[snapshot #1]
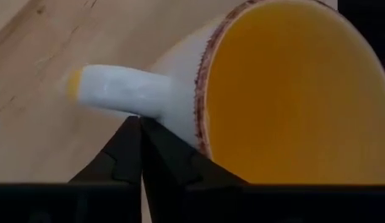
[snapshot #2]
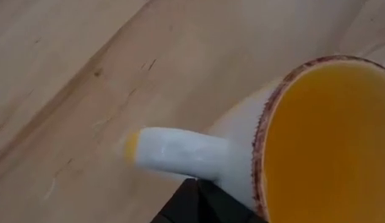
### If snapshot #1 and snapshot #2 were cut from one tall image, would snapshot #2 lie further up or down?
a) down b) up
b

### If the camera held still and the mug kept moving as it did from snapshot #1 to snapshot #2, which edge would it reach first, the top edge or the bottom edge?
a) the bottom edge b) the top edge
a

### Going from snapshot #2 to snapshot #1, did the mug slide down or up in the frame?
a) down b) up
b

